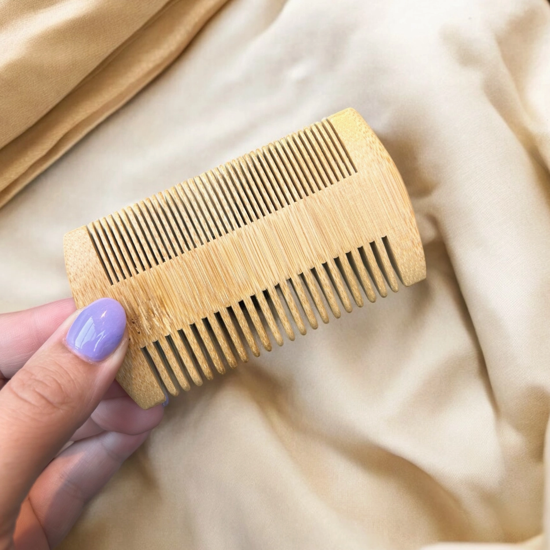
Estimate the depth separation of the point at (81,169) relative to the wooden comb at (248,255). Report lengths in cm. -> 4.2 cm
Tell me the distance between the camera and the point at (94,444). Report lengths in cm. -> 21.4 cm
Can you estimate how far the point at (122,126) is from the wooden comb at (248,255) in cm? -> 7.5 cm
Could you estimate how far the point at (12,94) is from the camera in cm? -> 21.0 cm
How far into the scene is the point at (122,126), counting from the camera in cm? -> 22.9 cm
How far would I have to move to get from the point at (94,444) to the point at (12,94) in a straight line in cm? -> 10.9 cm
